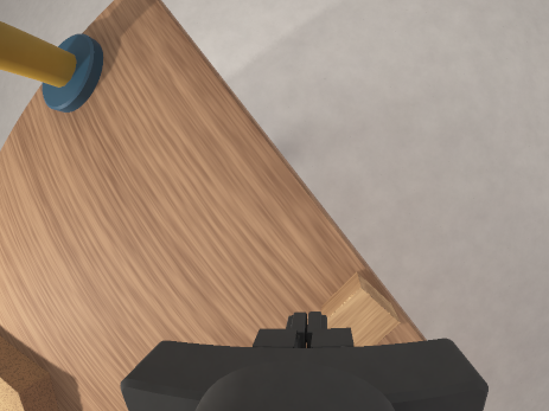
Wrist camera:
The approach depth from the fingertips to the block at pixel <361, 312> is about 4.3 centimetres.
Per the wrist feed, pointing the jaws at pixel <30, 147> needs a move up.
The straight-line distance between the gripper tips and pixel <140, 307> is 20.0 centimetres.
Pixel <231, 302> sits 11.7 centimetres from the gripper's fingertips.
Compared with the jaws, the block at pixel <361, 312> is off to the right.
